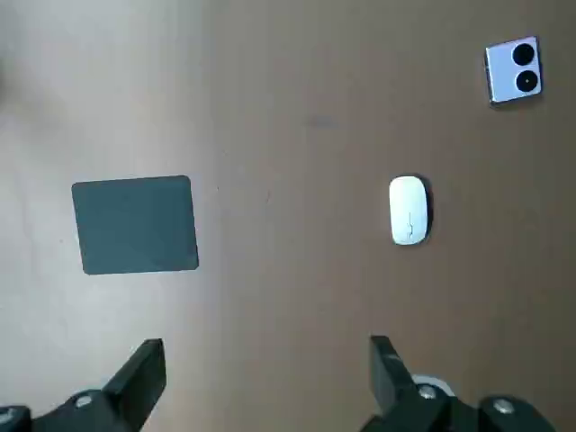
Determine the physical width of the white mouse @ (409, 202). 0.058 meters
